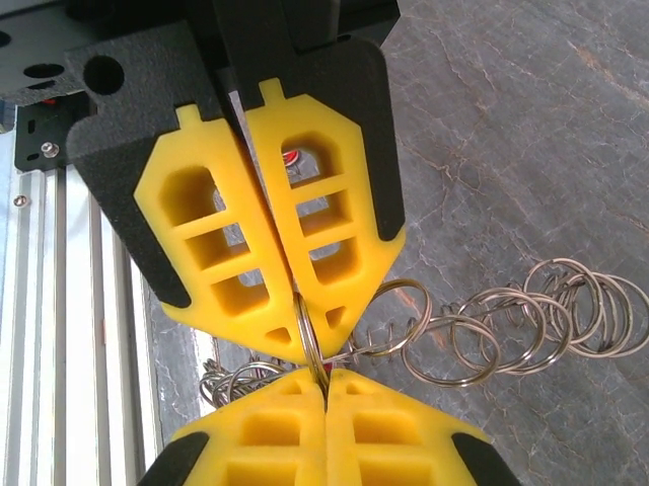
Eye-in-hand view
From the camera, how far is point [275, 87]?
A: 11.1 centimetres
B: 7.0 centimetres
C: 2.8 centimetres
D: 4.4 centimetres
B: 7.0 centimetres
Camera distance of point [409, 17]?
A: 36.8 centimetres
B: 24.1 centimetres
A: 36.8 centimetres
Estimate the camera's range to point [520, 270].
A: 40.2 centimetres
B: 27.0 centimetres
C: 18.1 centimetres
B: 27.0 centimetres
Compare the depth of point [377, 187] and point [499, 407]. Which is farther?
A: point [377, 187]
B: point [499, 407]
B: point [499, 407]
